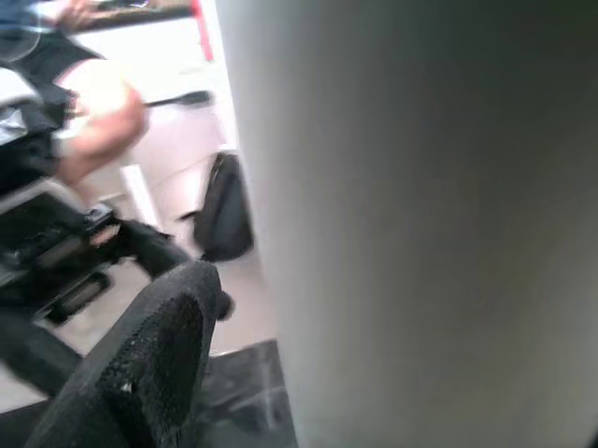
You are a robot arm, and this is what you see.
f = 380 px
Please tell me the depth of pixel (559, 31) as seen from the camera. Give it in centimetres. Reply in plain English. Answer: Looks like 8.4 centimetres.
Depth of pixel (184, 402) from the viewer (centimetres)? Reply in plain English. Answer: I'd say 7.3 centimetres.
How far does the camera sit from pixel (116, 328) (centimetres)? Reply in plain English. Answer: Depth: 7.4 centimetres.
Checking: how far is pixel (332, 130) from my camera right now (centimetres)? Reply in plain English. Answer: 7.5 centimetres, roughly.
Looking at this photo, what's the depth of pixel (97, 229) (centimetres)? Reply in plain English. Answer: It's 20.9 centimetres away.
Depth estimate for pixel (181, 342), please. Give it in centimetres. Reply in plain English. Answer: Roughly 7.7 centimetres from the viewpoint.
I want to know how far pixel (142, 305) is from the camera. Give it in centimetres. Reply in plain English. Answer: 8.0 centimetres or so.
